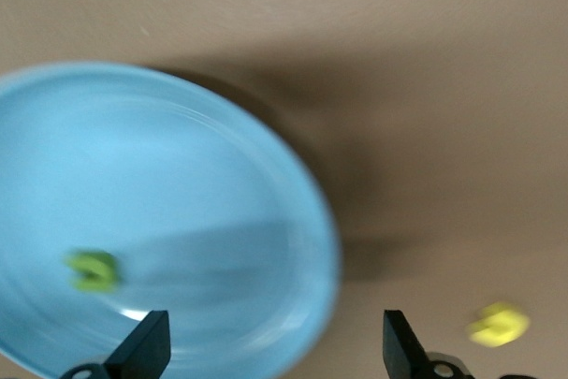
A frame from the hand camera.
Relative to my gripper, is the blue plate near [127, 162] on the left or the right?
left
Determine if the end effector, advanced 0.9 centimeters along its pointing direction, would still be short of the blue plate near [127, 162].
yes
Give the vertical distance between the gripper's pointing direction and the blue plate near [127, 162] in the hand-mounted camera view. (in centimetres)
up: 7.0
